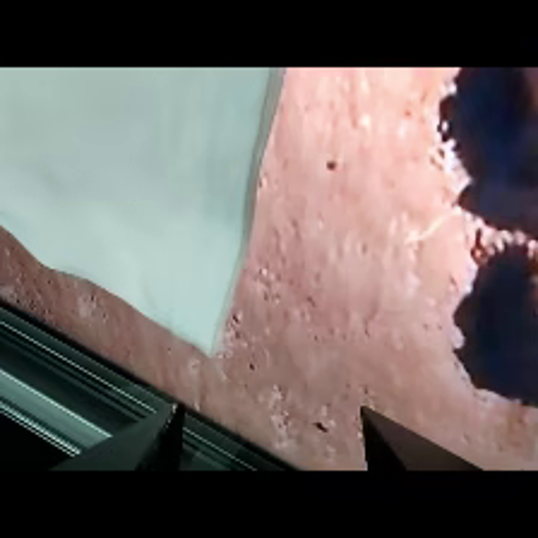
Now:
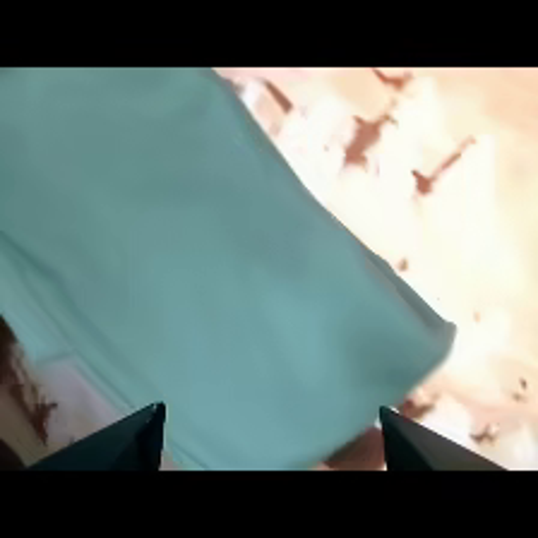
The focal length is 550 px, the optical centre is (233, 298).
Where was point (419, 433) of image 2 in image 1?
on the gripper
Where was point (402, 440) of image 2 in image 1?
on the gripper
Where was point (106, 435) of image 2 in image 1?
on the gripper
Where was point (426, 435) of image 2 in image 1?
on the gripper
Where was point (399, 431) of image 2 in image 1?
on the gripper
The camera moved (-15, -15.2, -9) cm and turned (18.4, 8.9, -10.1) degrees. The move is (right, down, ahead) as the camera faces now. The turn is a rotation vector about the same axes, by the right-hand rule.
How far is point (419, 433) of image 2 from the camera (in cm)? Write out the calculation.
Same point in image 1: it moves with the camera, so can't triangulate
Depth ≈ 16.3 cm
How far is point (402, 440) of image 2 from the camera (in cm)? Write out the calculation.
Same point in image 1: it moves with the camera, so can't triangulate
Depth ≈ 16.7 cm
